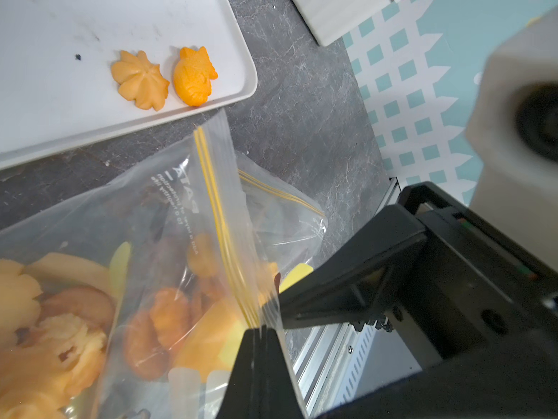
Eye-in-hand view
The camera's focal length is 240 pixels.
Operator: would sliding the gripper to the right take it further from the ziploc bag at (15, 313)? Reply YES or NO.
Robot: YES.
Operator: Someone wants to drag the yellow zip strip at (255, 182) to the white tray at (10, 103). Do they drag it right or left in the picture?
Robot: Left.
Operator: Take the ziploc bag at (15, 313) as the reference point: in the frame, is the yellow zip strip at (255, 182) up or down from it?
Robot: Up.
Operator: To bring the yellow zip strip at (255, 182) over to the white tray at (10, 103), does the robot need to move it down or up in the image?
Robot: Up.
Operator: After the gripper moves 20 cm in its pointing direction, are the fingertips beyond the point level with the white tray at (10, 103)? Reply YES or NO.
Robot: YES.
